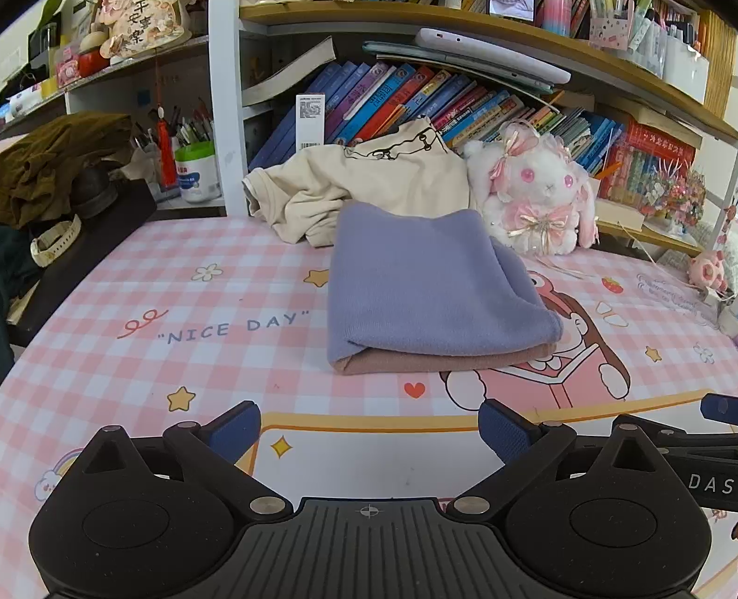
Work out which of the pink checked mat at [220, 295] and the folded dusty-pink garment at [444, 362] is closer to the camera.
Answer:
The folded dusty-pink garment
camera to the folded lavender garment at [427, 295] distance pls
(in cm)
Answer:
29.2 cm
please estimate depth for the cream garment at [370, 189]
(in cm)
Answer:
44.7 cm
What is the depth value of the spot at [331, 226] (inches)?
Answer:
17.5 in
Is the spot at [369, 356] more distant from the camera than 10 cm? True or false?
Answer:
True
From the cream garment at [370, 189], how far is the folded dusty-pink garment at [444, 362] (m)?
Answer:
0.267 m
